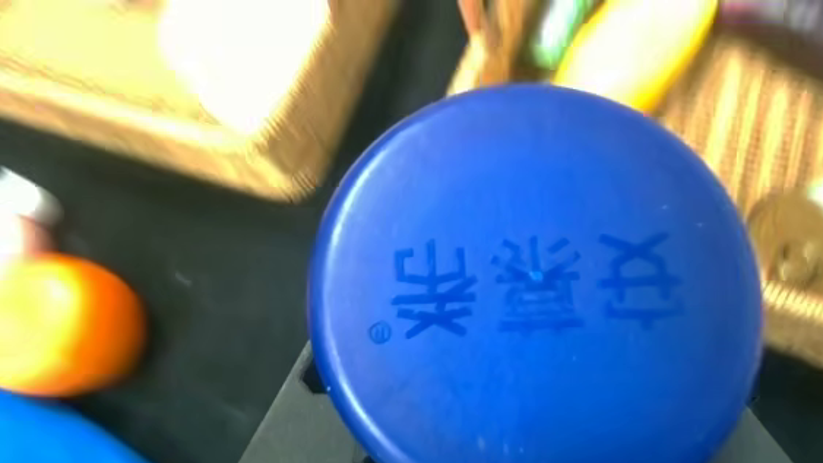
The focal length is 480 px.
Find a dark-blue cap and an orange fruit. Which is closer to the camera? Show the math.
Dark-blue cap: pixel (535, 298), depth ~ 6.4 cm
Orange fruit: pixel (65, 308), depth ~ 23.7 cm
Comparison: 6.4 < 23.7
Answer: dark-blue cap
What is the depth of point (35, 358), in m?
0.231
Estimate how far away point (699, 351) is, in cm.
6.2
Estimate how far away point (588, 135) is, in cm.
7.1
